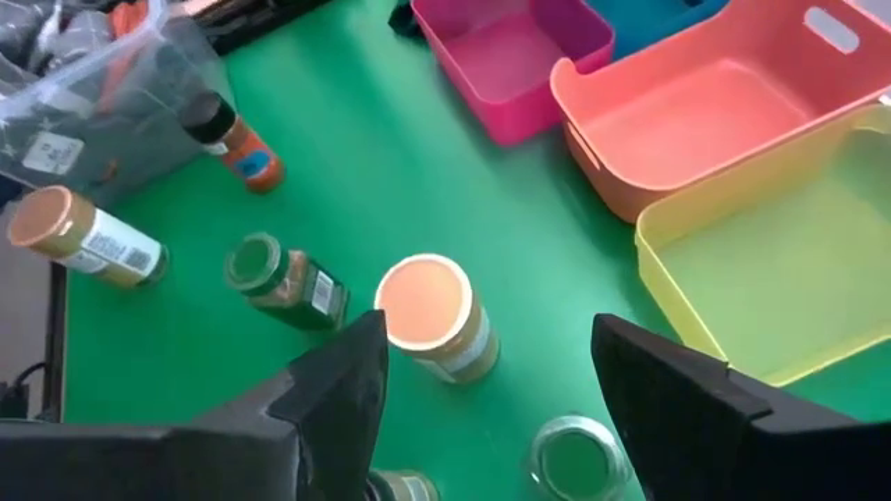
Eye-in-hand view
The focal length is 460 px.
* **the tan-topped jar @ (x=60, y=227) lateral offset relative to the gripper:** 32.9 cm to the left.
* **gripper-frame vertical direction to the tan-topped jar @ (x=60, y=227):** Down.
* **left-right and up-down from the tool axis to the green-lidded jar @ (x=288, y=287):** 12.4 cm to the left, then 7.8 cm down.
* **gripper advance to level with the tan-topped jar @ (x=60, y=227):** 25.4 cm.
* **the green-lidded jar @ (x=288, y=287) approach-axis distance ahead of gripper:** 19.3 cm.
